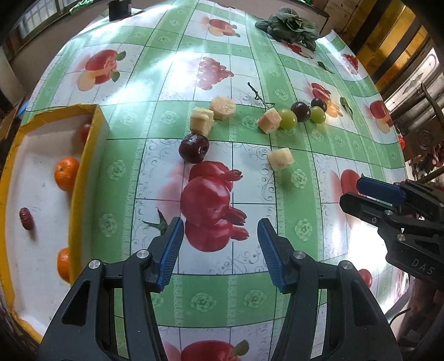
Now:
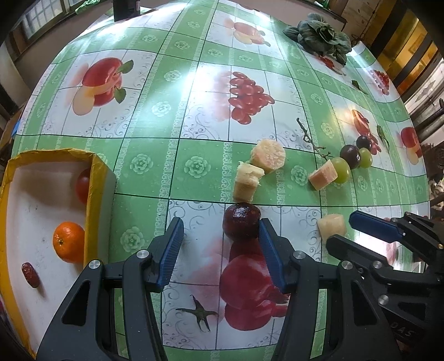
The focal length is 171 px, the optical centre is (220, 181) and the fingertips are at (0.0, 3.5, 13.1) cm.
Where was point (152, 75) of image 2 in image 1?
[140, 61]
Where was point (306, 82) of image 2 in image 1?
[267, 62]
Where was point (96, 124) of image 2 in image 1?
[96, 97]
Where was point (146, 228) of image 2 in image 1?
[127, 159]
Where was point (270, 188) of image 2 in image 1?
[224, 129]
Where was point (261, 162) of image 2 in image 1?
[214, 109]
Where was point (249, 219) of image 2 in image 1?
[199, 143]
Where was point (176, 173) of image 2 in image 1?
[153, 122]
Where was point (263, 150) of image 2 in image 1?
[216, 102]
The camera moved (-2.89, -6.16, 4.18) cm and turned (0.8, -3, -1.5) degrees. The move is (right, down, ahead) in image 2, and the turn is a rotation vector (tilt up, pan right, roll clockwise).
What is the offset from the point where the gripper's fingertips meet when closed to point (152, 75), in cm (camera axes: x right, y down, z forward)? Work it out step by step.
Same point in image 1: (140, 61)
Lens distortion: too large to triangulate
Depth ≈ 17.4 cm
Right of the camera ≈ -8.5 cm
Down from the camera ≈ -13.4 cm
Offset = (right, down, depth) − fingertips = (-8.5, -13.4, 17.4) − (0.0, 3.5, 13.1) = (-8.5, -16.9, 4.3) cm
Between the fingers? no
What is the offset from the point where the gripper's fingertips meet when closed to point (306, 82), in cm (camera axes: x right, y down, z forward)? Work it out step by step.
Same point in image 1: (267, 62)
Lens distortion: too large to triangulate
Depth ≈ 21.2 cm
Right of the camera ≈ 13.7 cm
Down from the camera ≈ -15.6 cm
Offset = (right, down, depth) − fingertips = (13.7, -15.6, 21.2) − (0.0, 3.5, 13.1) = (13.7, -19.1, 8.1) cm
Between the fingers? no
